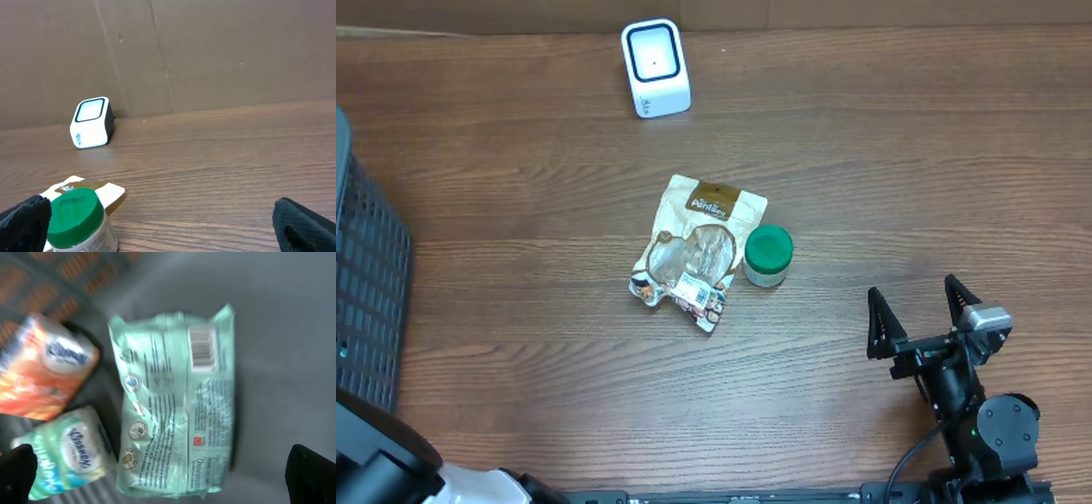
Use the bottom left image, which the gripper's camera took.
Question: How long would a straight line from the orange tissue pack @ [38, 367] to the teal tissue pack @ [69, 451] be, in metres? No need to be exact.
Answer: Roughly 0.06m.

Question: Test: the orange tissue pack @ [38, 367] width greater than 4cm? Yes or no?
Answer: Yes.

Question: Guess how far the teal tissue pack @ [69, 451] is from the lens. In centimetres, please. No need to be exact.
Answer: Roughly 16cm.

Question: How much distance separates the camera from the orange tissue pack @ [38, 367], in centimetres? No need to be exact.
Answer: Roughly 15cm.

